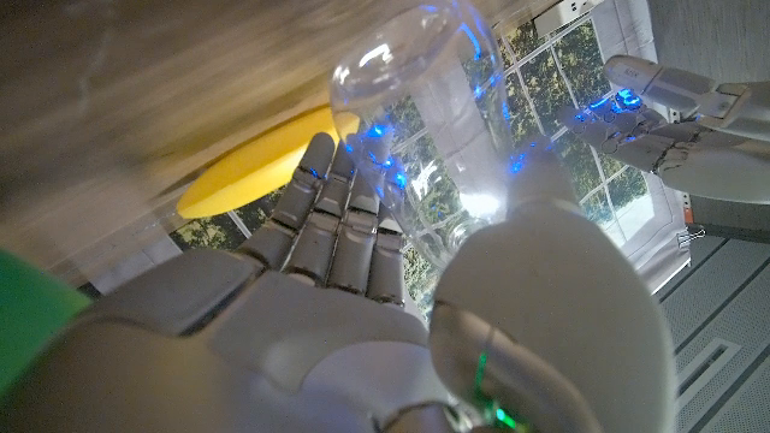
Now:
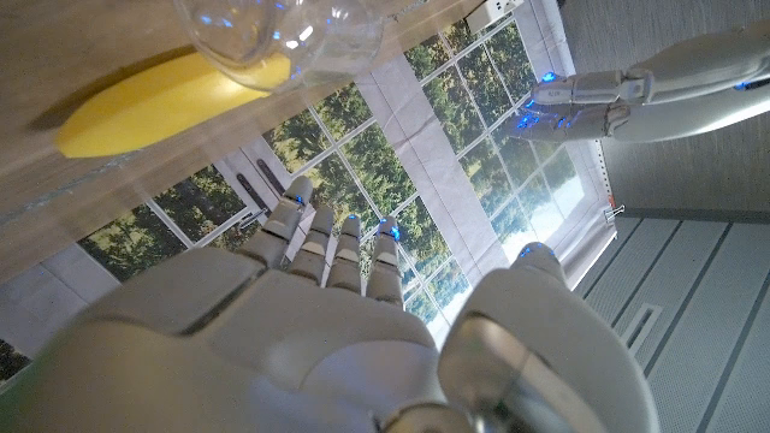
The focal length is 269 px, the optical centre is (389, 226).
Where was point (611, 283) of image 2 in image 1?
[677, 308]
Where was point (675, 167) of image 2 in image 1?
out of view
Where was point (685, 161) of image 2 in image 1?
out of view
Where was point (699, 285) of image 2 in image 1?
out of view
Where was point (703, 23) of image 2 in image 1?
out of view
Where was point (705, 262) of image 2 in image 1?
out of view
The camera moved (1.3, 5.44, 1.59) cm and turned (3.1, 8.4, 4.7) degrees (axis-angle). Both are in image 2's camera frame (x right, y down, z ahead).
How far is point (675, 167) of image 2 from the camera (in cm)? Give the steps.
In image 1: out of view, so can't triangulate
Depth by eye ≈ 156.1 cm
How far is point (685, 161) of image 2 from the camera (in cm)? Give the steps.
In image 1: out of view, so can't triangulate
Depth by eye ≈ 151.8 cm
